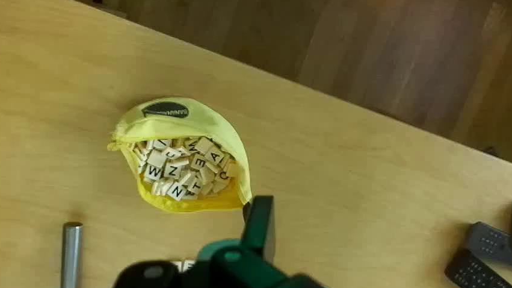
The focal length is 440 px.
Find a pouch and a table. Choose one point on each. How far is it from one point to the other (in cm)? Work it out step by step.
Pouch: at (183, 127), depth ~ 50.6 cm
Table: at (14, 90), depth ~ 50.1 cm
Offset across the image ~ 19.4 cm
Depth offset = 50.6 - 50.1 = 0.5 cm
Total distance = sqrt(offset across the image**2 + depth offset**2) = sqrt(19.4**2 + 0.5**2) = 19.4 cm
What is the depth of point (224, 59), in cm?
54.4
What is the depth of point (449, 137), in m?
1.49
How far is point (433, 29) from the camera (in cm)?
137.2
